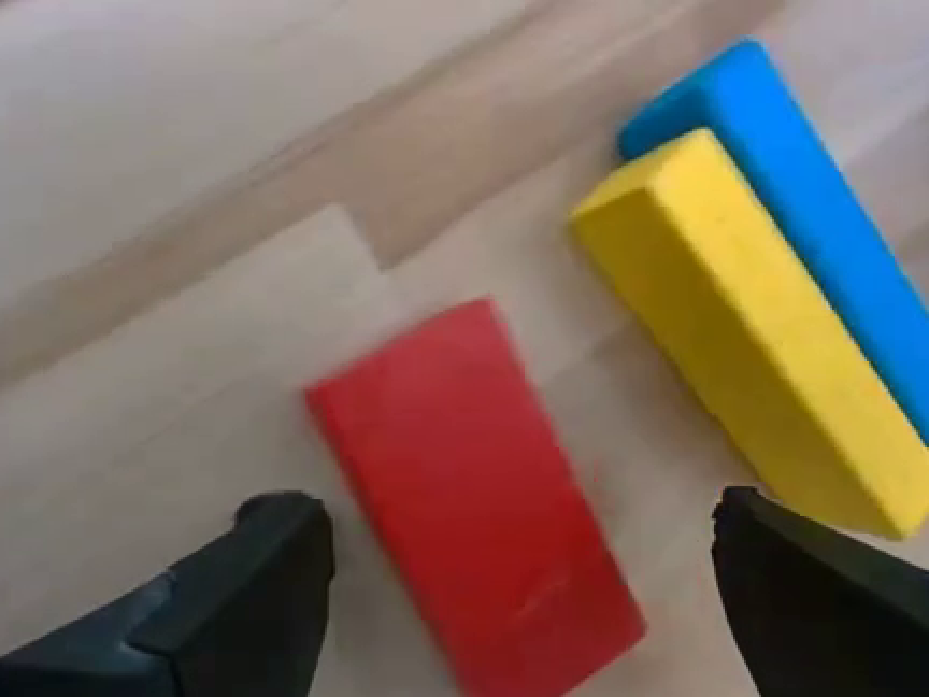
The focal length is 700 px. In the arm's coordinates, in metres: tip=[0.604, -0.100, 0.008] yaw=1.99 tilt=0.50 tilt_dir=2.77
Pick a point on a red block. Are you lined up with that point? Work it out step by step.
Red block: at (476, 513)
Where the gripper would land: (526, 515)
Offset right in the picture ≈ -0.012 m
Offset up in the picture ≈ 0.003 m
Picture right, in the arm's axes = (cos(yaw), sin(yaw)) = (cos(1.99), sin(1.99)) = (-0.407, 0.913)
Picture up, in the arm's axes = (-sin(yaw), cos(yaw)) = (-0.913, -0.407)
Move = offset right × picture right + offset up × picture up = -0.012 × (-0.407, 0.913) + 0.003 × (-0.913, -0.407) = (0.002, -0.012) m
Goal = tip + move = (0.604, -0.100) + (0.002, -0.012) = (0.606, -0.112) m
Distance to move = √(0.002² + (-0.012)²) = 0.012 m
Lined up (within 0.02 m)? 0.012 < 0.02, so yes
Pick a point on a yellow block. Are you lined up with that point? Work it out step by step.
Yellow block: at (758, 360)
Where the gripper would land: (526, 515)
Offset right in the picture ≈ 0.031 m
Offset up in the picture ≈ 0.025 m
Picture right, in the arm's axes = (cos(yaw), sin(yaw)) = (cos(1.99), sin(1.99)) = (-0.407, 0.913)
Picture up, in the arm's axes = (-sin(yaw), cos(yaw)) = (-0.913, -0.407)
Move = offset right × picture right + offset up × picture up = 0.031 × (-0.407, 0.913) + 0.025 × (-0.913, -0.407) = (-0.035, 0.018) m
Goal = tip + move = (0.604, -0.100) + (-0.035, 0.018) = (0.569, -0.082) m
Distance to move = √((-0.035)² + 0.018²) = 0.039 m
Lined up (within 0.02 m)? 0.039 ≥ 0.02, so no
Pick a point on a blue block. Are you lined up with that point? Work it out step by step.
Blue block: at (837, 254)
Where the gripper would land: (526, 515)
Offset right in the picture ≈ 0.043 m
Offset up in the picture ≈ 0.040 m
Picture right, in the arm's axes = (cos(yaw), sin(yaw)) = (cos(1.99), sin(1.99)) = (-0.407, 0.913)
Picture up, in the arm's axes = (-sin(yaw), cos(yaw)) = (-0.913, -0.407)
Move = offset right × picture right + offset up × picture up = 0.043 × (-0.407, 0.913) + 0.040 × (-0.913, -0.407) = (-0.054, 0.023) m
Goal = tip + move = (0.604, -0.100) + (-0.054, 0.023) = (0.550, -0.077) m
Distance to move = √((-0.054)² + 0.023²) = 0.059 m
Lined up (within 0.02 m)? 0.059 ≥ 0.02, so no
